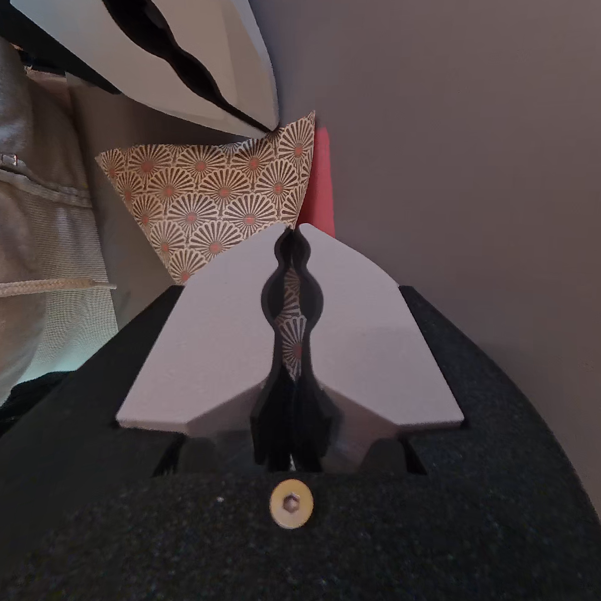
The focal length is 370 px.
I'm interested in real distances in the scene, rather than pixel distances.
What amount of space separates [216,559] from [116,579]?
0.012m

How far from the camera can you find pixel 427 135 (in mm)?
106

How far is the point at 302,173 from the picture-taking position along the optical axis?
0.438ft

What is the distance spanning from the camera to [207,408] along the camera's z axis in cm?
6.9

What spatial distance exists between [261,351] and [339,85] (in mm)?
98

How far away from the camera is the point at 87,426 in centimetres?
6.6

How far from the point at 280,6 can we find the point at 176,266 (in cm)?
11.2

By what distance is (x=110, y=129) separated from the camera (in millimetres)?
236

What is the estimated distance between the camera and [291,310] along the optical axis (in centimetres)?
14.8

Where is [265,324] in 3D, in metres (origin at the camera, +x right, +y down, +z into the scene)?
(-0.008, 0.005, 0.085)

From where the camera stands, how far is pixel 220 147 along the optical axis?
15.1 cm

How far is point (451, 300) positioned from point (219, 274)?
0.072 m

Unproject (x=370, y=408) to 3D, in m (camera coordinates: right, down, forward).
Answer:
(0.013, 0.019, 0.070)

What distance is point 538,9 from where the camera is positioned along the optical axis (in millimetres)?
81

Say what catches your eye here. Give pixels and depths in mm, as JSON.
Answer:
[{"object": "paper", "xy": [221, 188], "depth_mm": 149}]
